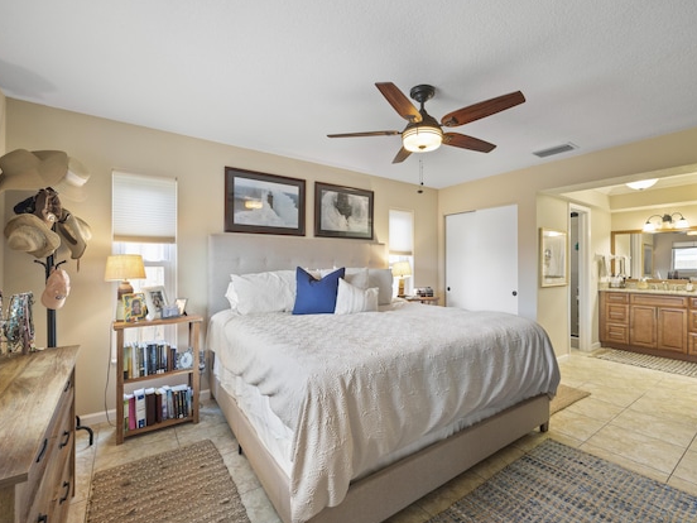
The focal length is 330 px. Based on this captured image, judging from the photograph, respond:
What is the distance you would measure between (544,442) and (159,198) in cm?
381

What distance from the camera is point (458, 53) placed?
1.93 m

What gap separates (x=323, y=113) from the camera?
275 centimetres

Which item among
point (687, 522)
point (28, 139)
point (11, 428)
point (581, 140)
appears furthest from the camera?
point (581, 140)

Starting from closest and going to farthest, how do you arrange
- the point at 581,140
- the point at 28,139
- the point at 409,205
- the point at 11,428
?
the point at 11,428 → the point at 28,139 → the point at 581,140 → the point at 409,205

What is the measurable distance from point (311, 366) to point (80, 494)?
171 centimetres

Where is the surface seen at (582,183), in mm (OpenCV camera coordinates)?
(2651, -873, 3557)

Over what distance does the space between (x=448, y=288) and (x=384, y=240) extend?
56.3 inches

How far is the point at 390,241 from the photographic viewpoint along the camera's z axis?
4.82 m

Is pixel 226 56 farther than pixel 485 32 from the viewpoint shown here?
Yes

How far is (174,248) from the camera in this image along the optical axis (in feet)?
10.6

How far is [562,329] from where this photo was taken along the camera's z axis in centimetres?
441

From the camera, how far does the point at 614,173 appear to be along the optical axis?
3.29 m

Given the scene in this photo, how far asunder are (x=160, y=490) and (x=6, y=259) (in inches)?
80.6

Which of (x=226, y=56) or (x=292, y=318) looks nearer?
(x=226, y=56)

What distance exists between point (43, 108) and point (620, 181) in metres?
5.32

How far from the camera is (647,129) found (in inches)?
113

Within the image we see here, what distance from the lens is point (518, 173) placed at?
4211mm

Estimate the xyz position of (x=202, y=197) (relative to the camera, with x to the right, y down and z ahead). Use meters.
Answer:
(-1.43, -0.63, 3.36)

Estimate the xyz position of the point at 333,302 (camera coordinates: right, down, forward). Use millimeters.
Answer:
(-120, 370, 2953)

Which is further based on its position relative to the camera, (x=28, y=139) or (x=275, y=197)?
(x=275, y=197)

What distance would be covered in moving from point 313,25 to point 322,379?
5.90 ft

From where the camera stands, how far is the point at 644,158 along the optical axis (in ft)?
10.2
